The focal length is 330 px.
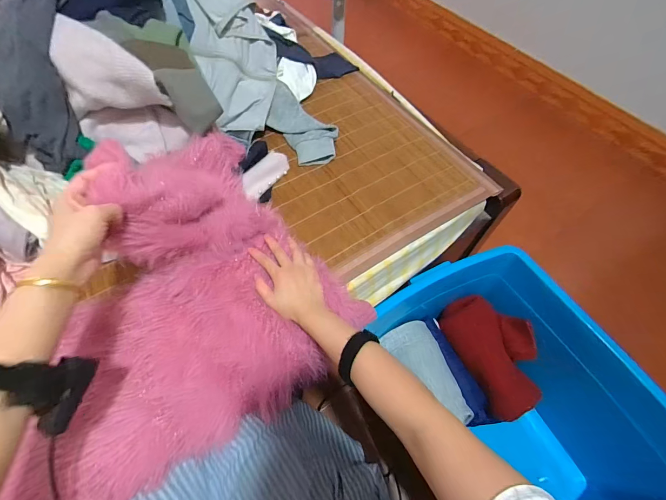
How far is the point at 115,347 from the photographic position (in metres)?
0.465

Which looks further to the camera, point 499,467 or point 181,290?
point 181,290

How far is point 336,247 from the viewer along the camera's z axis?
59.7 cm

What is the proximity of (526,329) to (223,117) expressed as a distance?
855mm

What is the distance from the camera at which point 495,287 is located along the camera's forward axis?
84.4 centimetres

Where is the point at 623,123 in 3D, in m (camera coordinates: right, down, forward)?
(1.062, -0.464, 1.195)

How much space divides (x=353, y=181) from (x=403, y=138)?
0.166m

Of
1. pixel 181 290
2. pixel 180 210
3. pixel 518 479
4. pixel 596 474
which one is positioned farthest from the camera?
pixel 596 474

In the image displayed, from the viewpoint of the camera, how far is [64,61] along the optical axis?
20.37 inches

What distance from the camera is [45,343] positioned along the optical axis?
297 millimetres

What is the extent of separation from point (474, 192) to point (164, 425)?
0.631 meters

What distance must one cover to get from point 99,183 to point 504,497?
50.1 centimetres

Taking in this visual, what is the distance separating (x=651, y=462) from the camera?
2.235 feet

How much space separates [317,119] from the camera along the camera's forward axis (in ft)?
2.483

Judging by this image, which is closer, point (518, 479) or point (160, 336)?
point (518, 479)

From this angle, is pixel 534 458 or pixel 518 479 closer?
pixel 518 479

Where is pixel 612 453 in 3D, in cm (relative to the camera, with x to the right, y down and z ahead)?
(64.2, 46.7, 75.1)

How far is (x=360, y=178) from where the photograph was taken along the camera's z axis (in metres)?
0.669

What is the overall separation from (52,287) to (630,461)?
3.590ft

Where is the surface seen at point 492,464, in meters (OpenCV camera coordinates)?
(0.143, 0.192, 0.294)

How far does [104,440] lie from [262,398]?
0.184 meters

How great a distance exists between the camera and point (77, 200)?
1.211ft

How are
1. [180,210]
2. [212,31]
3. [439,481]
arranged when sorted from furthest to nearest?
[212,31] → [180,210] → [439,481]
